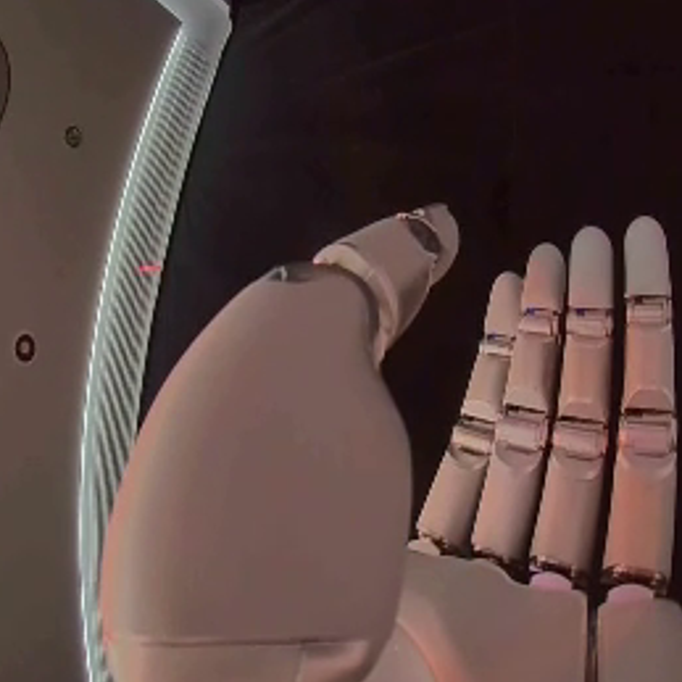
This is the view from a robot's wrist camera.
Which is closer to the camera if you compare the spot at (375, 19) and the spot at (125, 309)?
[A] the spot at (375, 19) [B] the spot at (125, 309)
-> [A] the spot at (375, 19)
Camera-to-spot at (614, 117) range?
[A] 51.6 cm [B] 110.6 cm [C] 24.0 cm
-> [A] 51.6 cm
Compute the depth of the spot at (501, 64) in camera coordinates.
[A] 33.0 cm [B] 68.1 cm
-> [B] 68.1 cm
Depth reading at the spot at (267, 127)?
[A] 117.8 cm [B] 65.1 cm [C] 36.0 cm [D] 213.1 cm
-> [A] 117.8 cm
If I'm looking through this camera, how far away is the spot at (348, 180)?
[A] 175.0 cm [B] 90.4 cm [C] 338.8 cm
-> [B] 90.4 cm
